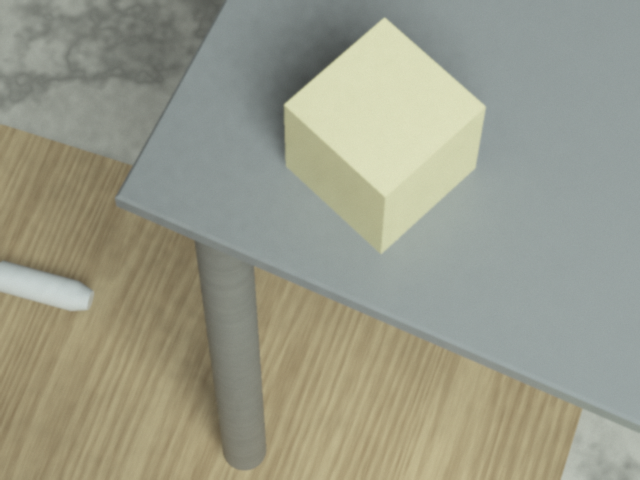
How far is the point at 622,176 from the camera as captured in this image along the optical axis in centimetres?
60.1

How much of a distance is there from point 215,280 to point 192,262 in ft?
0.750

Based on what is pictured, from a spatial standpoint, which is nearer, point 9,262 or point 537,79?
point 537,79

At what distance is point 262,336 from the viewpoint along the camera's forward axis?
0.870 metres

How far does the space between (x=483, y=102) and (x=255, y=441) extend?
0.251 m

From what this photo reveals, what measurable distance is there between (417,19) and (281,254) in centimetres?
8.8

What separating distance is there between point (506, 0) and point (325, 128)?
9.4cm

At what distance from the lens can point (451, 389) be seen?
86.1 cm

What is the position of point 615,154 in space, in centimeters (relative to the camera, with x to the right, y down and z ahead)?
(8.8, -2.5, 60.4)

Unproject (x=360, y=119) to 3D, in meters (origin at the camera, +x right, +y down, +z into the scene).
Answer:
(0.011, -0.033, 0.564)

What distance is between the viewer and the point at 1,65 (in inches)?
36.35

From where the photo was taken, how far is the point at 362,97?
0.566 meters

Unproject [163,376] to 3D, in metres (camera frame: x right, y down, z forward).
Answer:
(-0.066, 0.058, 0.862)

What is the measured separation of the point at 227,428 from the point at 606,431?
0.546 feet

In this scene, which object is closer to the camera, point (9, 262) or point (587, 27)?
point (587, 27)

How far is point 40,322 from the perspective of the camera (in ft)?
2.861

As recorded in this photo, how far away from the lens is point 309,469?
0.846 meters

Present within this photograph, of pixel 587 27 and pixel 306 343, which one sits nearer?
pixel 587 27

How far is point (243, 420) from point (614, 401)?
0.242 metres

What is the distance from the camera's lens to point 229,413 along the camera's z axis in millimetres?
780

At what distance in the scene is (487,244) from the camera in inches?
23.31
